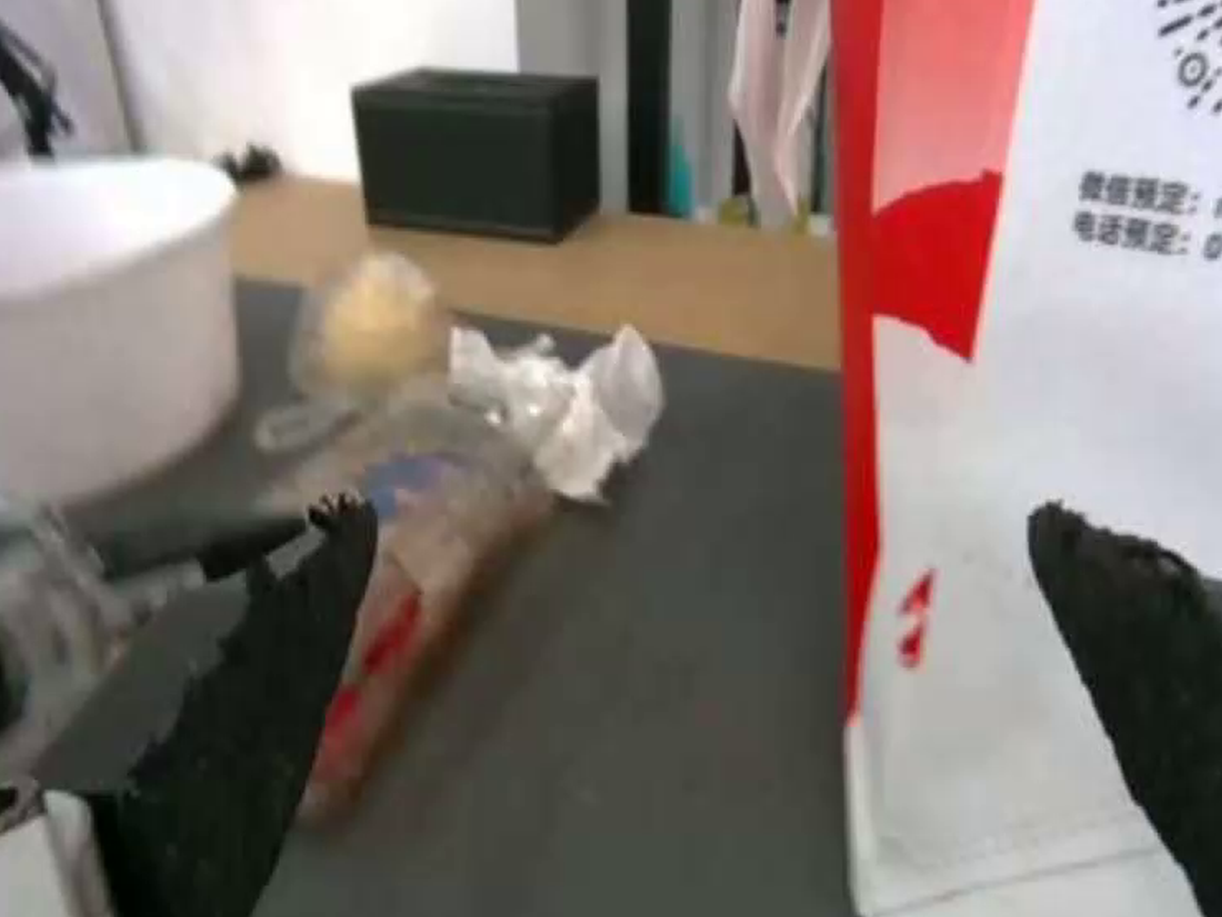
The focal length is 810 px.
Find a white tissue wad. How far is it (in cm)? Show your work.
Pixel: (585, 418)
Opposite edges: (489, 415), (659, 413)
Size in pixels = √((659 − 489)² + (415 − 413)²) = 170 px
Physical size ≈ 9.8 cm
Distance = focal length × physical size / size in pixels = 810 × 9.8 / 170 = 46.7 cm
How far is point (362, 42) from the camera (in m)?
0.872
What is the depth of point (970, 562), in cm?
20.4
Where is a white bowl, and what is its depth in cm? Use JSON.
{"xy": [45, 349], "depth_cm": 37.5}
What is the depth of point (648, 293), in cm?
64.6
